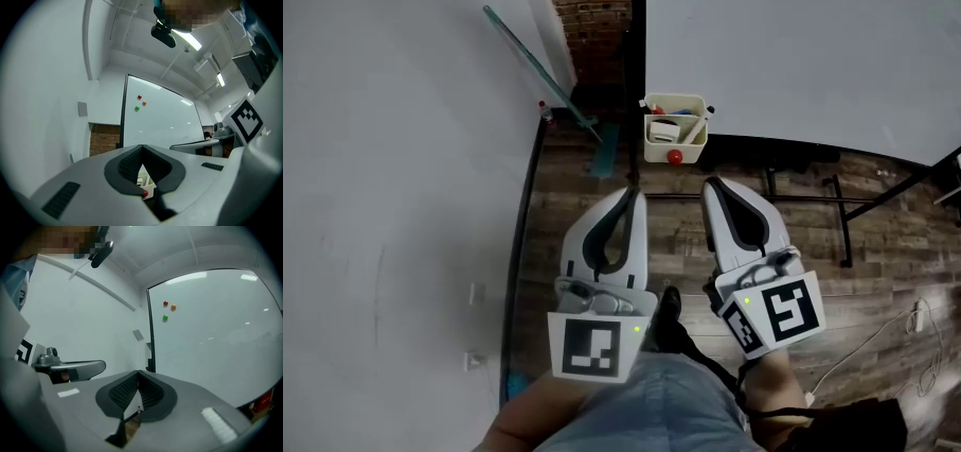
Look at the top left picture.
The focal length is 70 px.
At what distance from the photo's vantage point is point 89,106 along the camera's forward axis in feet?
2.88

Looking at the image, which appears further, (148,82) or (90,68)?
(90,68)

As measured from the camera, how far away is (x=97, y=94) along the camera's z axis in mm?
1070

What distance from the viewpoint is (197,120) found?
31.56 inches

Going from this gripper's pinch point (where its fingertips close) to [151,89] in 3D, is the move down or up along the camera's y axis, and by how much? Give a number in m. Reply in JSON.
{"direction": "up", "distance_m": 0.279}

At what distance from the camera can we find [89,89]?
0.89 m

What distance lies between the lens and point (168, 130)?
48.8cm

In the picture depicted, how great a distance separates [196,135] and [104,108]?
4.528 ft

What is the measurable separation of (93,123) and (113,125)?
0.35 metres

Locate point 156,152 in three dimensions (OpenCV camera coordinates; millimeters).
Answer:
(18, 49, 73)

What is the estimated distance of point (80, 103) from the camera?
2.417 feet

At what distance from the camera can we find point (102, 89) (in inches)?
45.18

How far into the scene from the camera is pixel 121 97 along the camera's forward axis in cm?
125.1

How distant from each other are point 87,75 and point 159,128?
1.31 m

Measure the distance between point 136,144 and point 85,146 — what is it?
0.91 m

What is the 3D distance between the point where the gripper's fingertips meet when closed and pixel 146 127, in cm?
31.2

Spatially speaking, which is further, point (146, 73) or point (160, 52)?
point (146, 73)

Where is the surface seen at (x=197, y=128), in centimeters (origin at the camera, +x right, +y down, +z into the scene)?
(73.3, 20.9, 71.9)

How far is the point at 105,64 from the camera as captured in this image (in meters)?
1.35

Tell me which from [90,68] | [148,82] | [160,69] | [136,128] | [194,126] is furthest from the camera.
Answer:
[160,69]

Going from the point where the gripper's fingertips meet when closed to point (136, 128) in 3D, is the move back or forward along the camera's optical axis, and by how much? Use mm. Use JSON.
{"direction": "forward", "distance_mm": 278}

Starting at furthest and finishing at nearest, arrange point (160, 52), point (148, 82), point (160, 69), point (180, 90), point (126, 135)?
1. point (180, 90)
2. point (160, 69)
3. point (160, 52)
4. point (148, 82)
5. point (126, 135)

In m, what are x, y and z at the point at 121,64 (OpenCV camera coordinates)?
(-0.573, -1.361, 1.596)

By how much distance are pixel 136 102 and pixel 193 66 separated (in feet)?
8.74

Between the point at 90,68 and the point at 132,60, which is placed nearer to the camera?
the point at 90,68

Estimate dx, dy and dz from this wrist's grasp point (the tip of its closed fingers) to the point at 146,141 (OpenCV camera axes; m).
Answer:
(0.018, 0.120, 0.269)

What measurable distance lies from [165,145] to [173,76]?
2.37 meters
